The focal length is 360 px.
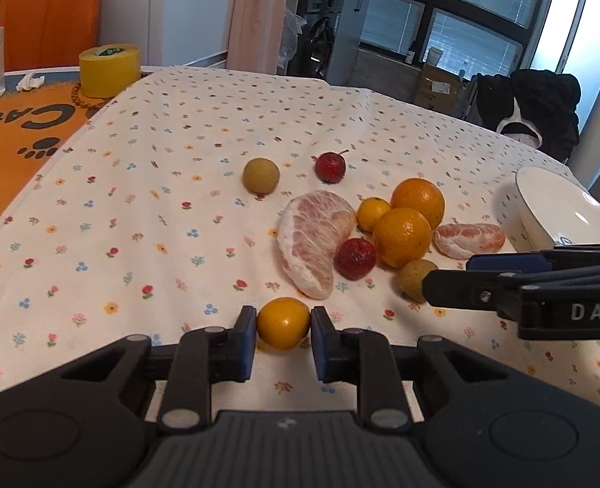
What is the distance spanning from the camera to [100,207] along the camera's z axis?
0.21 metres

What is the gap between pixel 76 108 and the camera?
325mm

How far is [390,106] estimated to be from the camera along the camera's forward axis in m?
0.46

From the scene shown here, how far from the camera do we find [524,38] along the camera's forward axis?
191.5cm

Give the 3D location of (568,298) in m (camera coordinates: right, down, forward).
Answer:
(0.097, 0.021, 0.100)

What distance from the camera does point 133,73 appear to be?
0.36 meters

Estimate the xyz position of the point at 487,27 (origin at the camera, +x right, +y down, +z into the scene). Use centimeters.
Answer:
(142.8, -159.1, 202.9)

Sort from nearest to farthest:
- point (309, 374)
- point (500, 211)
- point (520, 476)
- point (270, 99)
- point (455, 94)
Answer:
point (520, 476) < point (309, 374) < point (500, 211) < point (270, 99) < point (455, 94)

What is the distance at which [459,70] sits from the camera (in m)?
2.35

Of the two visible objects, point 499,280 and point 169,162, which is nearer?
point 499,280

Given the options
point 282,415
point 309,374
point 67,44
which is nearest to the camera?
point 282,415

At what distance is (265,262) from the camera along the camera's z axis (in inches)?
8.40

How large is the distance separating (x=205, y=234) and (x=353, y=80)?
2.79 meters

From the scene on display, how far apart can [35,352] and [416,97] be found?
257.9 cm

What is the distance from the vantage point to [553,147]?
3.224 feet

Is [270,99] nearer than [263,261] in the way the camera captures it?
No

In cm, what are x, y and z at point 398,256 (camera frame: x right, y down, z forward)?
(6.2, 0.8, 21.7)

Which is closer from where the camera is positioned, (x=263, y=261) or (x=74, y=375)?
(x=74, y=375)

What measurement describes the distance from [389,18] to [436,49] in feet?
1.46

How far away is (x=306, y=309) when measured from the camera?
6.04 inches

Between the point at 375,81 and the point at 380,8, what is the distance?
24.41 inches

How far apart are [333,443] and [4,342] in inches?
6.99

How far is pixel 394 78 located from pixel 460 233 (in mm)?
2653
